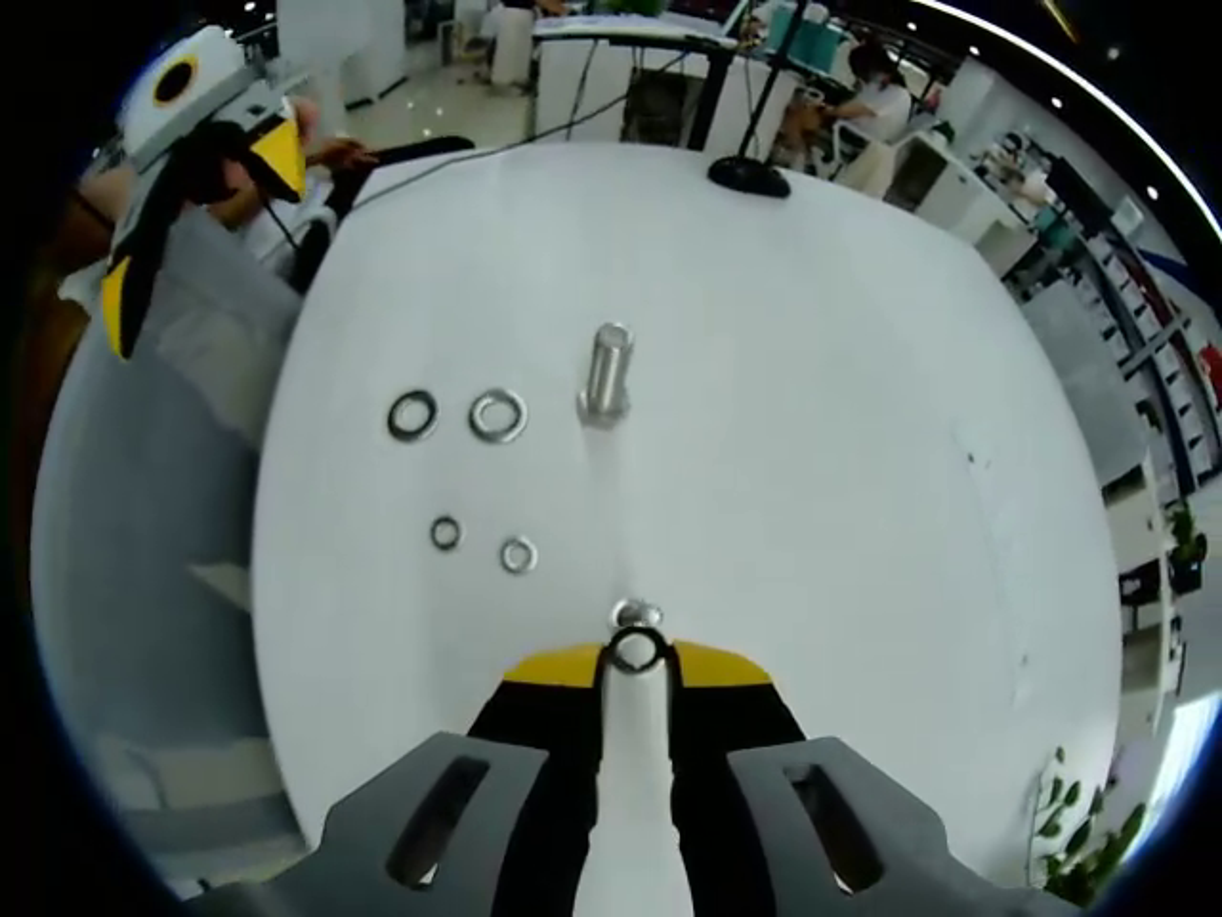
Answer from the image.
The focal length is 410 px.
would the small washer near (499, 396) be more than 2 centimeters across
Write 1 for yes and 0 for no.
1
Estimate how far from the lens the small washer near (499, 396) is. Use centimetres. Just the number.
23.5
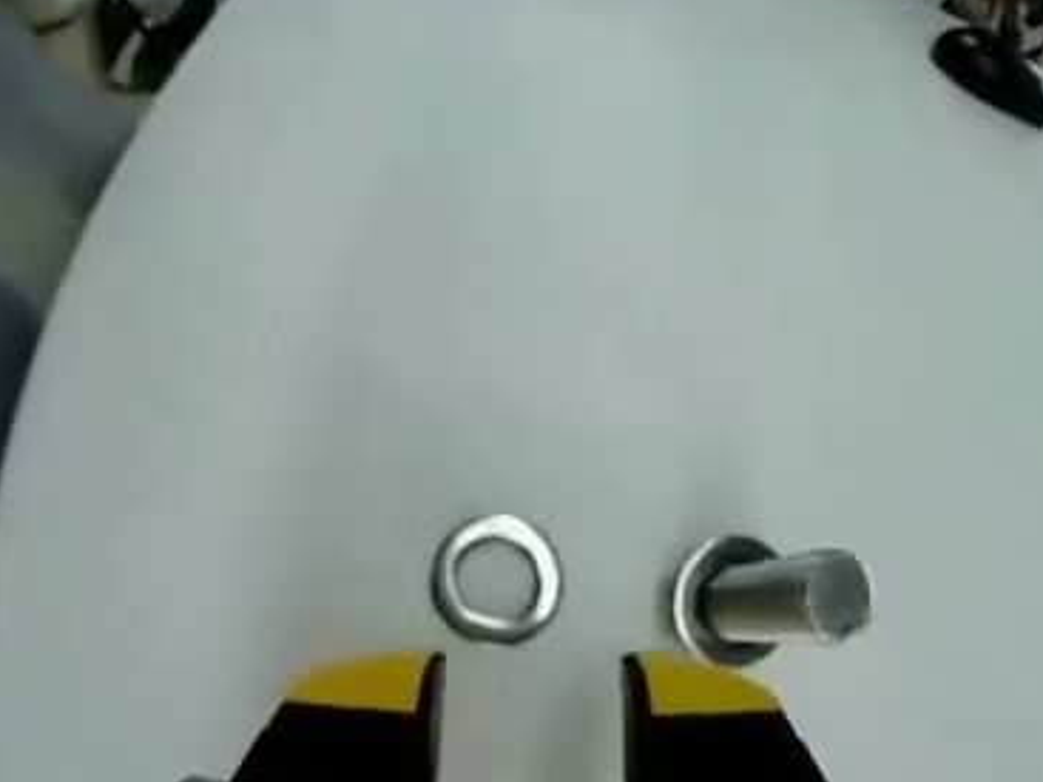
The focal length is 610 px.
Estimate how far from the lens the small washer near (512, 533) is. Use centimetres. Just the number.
16.1
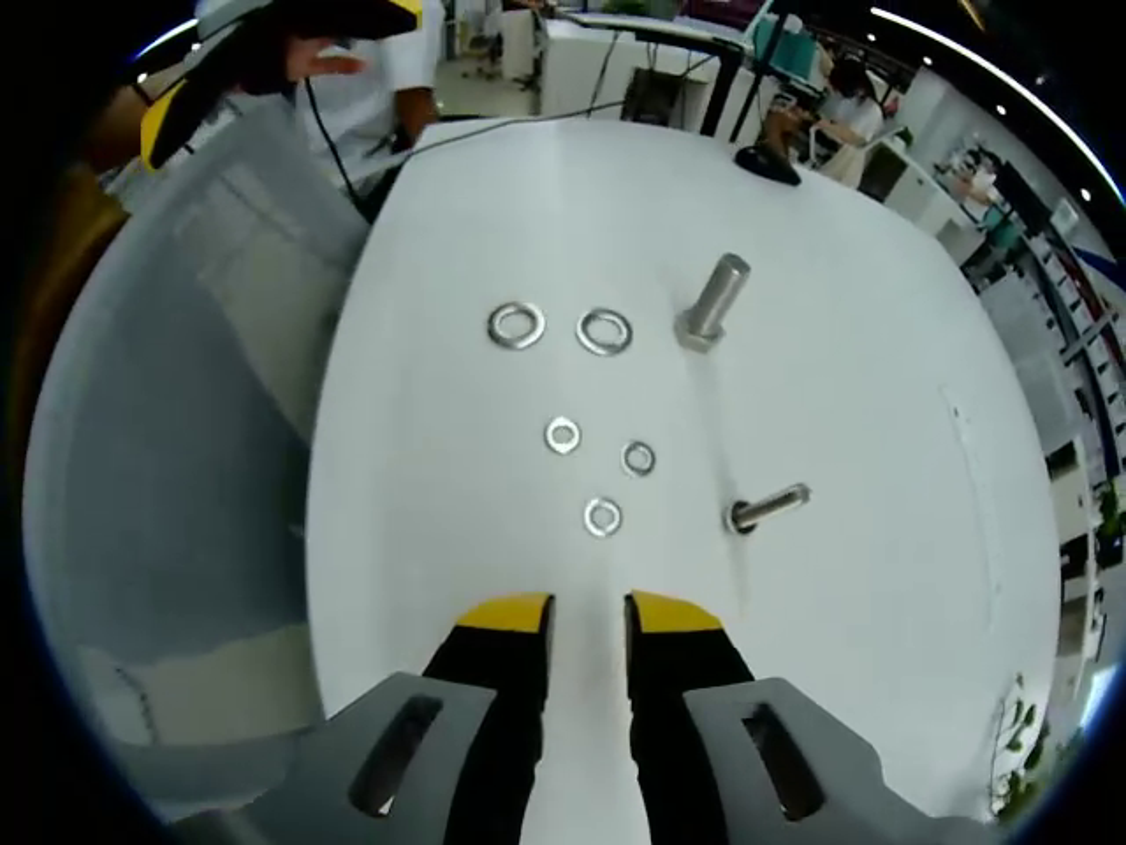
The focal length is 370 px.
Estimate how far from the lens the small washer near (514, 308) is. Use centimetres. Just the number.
22.5
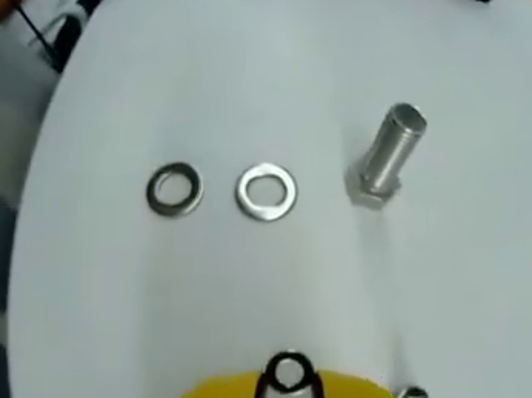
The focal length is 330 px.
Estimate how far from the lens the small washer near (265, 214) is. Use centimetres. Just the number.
18.1
